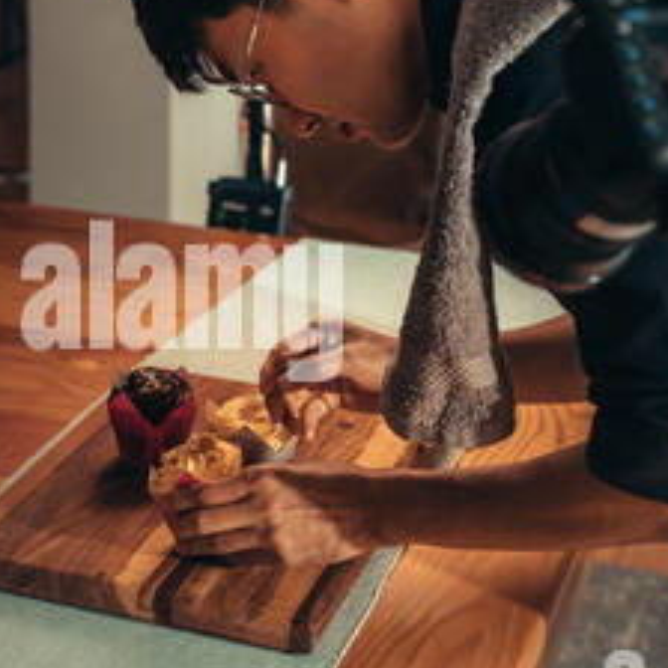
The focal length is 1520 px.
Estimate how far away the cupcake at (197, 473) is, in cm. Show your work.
Edge pixels: (152, 500), (233, 441)
Physical size ≈ 8.1 cm
Size in the image = sqrt((233 - 152)^2 + (500 - 441)^2) = 100 px
Depth = focal length * physical size / size in the image = 1520 * 8.1 / 100 = 123.1 cm
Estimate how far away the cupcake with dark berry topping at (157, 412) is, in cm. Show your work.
Edge pixels: (148, 365), (148, 470)
Physical size ≈ 9.0 cm
Size in the image = 470 - 365 = 105 px
Depth = focal length * physical size / size in the image = 1520 * 9.0 / 105 = 130.3 cm
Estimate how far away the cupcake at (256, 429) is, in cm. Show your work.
Edge pixels: (225, 399), (273, 461)
Physical size ≈ 6.7 cm
Size in the image = sqrt((273 - 225)^2 + (461 - 399)^2) = 78 px
Depth = focal length * physical size / size in the image = 1520 * 6.7 / 78 = 130.6 cm
